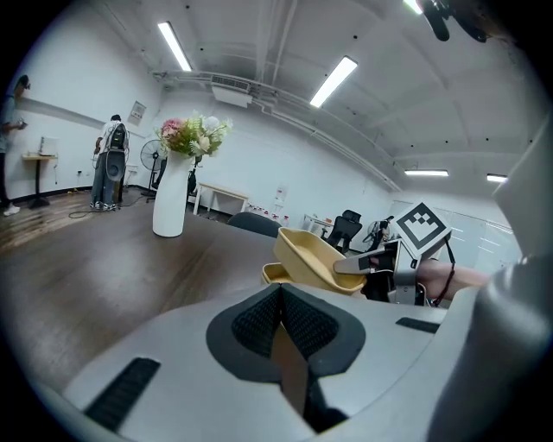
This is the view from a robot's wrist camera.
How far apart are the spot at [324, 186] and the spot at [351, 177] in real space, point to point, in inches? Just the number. 37.9
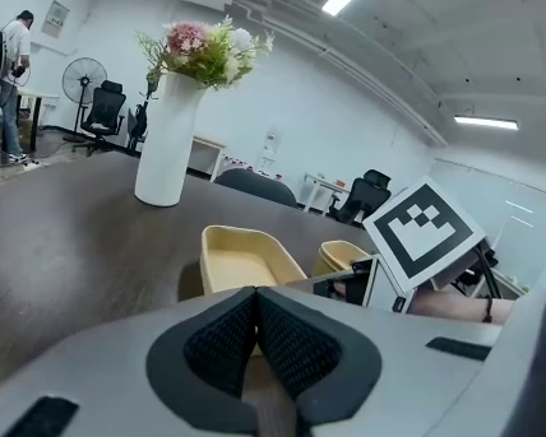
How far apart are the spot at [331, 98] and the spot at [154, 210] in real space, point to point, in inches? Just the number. 142.0
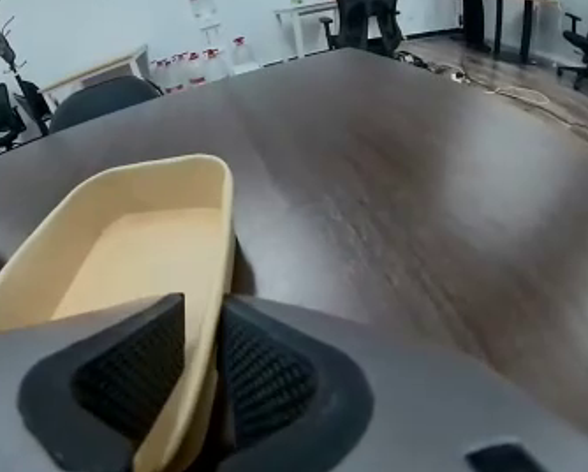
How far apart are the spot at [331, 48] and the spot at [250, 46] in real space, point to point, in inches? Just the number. 44.9
